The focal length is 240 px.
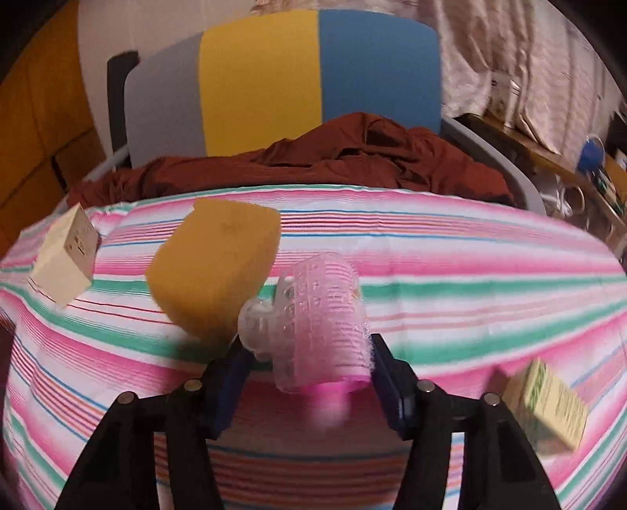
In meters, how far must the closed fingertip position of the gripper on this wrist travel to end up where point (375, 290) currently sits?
0.05

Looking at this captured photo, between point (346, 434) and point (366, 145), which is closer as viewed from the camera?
point (346, 434)

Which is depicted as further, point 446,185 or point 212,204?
point 446,185

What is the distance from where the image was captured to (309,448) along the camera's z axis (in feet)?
0.30

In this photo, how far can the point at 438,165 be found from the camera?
13.94 inches

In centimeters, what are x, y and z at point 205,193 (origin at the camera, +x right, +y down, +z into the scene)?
(-11.3, -8.8, 24.0)

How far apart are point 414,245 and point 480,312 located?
2.87 inches

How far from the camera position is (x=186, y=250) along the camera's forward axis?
0.360 feet

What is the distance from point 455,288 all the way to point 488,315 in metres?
0.03

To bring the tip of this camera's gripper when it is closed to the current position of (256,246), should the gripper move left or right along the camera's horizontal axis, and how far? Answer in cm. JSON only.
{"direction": "left", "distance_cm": 2.7}

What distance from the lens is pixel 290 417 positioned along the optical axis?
10.3 cm

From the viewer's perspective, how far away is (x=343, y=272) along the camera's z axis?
122mm

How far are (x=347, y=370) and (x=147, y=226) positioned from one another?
0.785ft

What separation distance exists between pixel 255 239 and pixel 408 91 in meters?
0.73

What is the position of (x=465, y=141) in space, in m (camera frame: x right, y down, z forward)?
(0.412, -0.345, 0.456)

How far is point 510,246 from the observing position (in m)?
0.17

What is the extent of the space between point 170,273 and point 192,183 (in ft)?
0.66

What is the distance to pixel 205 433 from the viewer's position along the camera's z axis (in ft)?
0.20

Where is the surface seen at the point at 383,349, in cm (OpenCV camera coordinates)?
(3.4, 3.4, 10.1)

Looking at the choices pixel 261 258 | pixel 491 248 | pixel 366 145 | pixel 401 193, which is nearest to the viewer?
pixel 261 258

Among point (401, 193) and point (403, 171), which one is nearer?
point (401, 193)

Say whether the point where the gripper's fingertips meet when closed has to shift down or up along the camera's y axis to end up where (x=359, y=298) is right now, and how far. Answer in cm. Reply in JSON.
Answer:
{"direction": "up", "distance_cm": 2.4}

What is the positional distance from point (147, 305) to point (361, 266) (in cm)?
15.8

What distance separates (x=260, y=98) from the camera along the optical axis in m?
0.56

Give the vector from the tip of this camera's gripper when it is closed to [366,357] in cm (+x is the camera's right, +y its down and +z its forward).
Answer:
(2.4, 0.0, -3.2)

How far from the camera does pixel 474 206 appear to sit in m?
0.21

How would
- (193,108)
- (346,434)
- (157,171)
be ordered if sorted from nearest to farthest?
1. (346,434)
2. (157,171)
3. (193,108)
